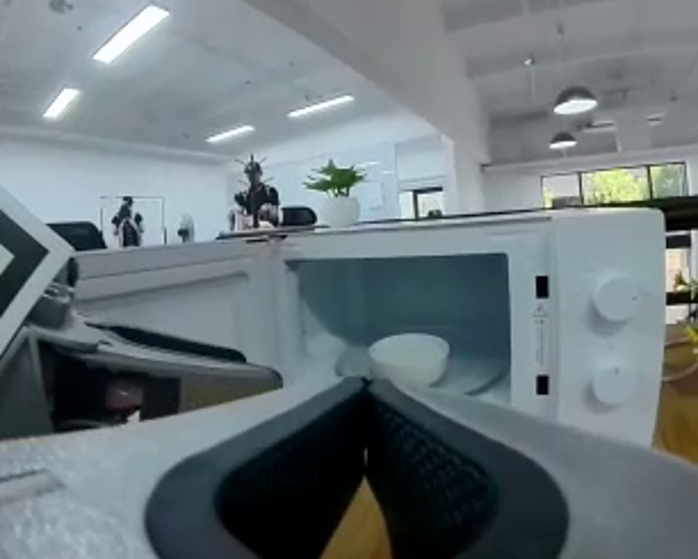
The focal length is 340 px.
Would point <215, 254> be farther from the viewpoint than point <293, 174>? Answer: no
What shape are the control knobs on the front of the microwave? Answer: Round
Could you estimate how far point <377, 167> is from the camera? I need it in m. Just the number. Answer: 5.20
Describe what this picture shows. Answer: A gripper is in front of an open white microwave with a white bowl inside, in a bright room with white walls, ceiling lights and a potted plant in the background.
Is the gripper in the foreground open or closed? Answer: Closed, with its tips together
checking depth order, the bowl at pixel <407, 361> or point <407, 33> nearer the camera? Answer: bowl at pixel <407, 361>
